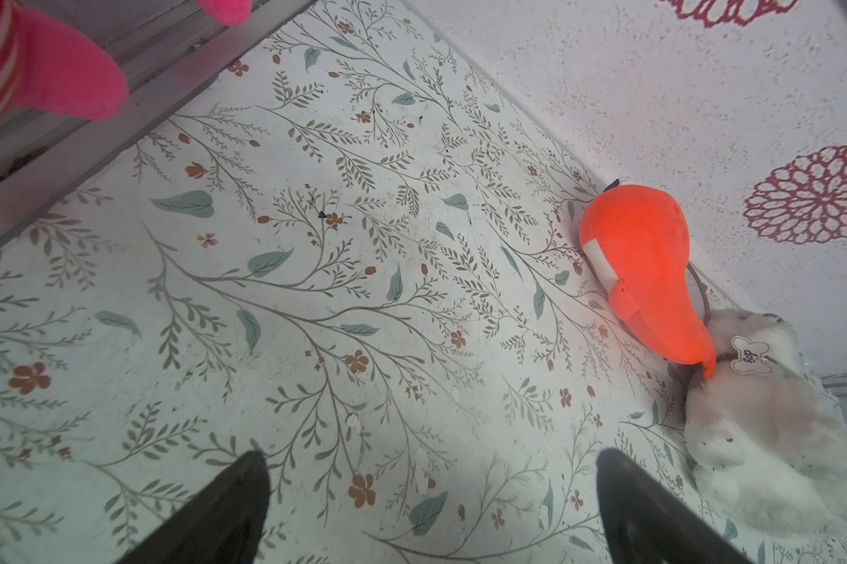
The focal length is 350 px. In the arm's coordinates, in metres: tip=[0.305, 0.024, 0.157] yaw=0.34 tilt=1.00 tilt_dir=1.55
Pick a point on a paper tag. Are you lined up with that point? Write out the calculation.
Paper tag: at (751, 362)
Where the gripper would land if lowered straight down: (324, 456)
Offset right in the picture ≈ 0.431 m
Offset up in the picture ≈ 0.082 m
Picture right, in the arm's axes = (cos(yaw), sin(yaw)) = (cos(0.34), sin(0.34)) = (0.943, 0.333)
Picture up, in the arm's axes = (-sin(yaw), cos(yaw)) = (-0.333, 0.943)
Move = offset right × picture right + offset up × picture up = 0.431 × (0.943, 0.333) + 0.082 × (-0.333, 0.943) = (0.379, 0.221) m
Target = tip + move = (0.305, 0.024) + (0.379, 0.221) = (0.684, 0.245) m
Length of the move = √(0.379² + 0.221²) = 0.439 m
Lined up (within 0.02 m)? 0.439 ≥ 0.02, so no
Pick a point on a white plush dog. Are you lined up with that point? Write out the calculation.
White plush dog: at (772, 443)
Where the gripper would land if lowered straight down: (324, 456)
Offset right in the picture ≈ 0.389 m
Offset up in the picture ≈ 0.007 m
Picture right, in the arm's axes = (cos(yaw), sin(yaw)) = (cos(0.34), sin(0.34)) = (0.943, 0.333)
Picture up, in the arm's axes = (-sin(yaw), cos(yaw)) = (-0.333, 0.943)
Move = offset right × picture right + offset up × picture up = 0.389 × (0.943, 0.333) + 0.007 × (-0.333, 0.943) = (0.364, 0.136) m
Target = tip + move = (0.305, 0.024) + (0.364, 0.136) = (0.669, 0.160) m
Length of the move = √(0.364² + 0.136²) = 0.389 m
Lined up (within 0.02 m)? 0.389 ≥ 0.02, so no
